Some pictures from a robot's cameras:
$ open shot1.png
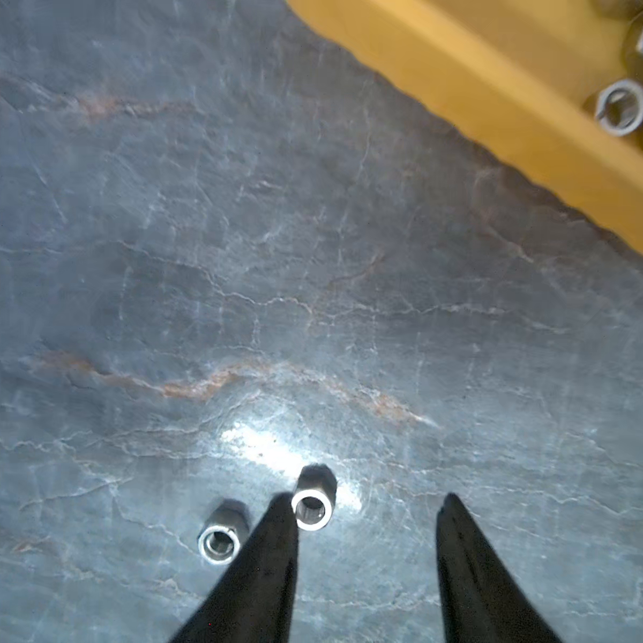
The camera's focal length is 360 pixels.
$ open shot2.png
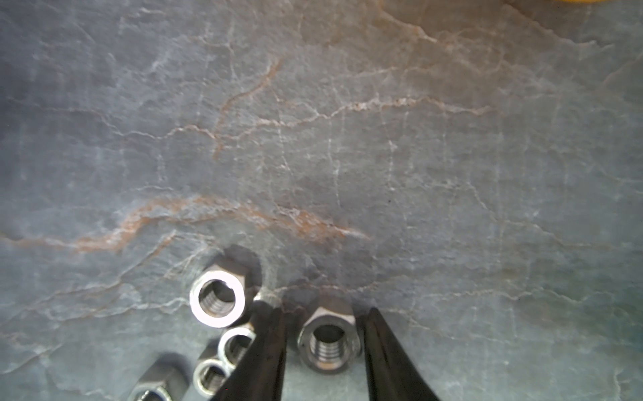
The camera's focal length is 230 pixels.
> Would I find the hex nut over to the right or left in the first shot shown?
right
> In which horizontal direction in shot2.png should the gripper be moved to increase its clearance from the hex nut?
right
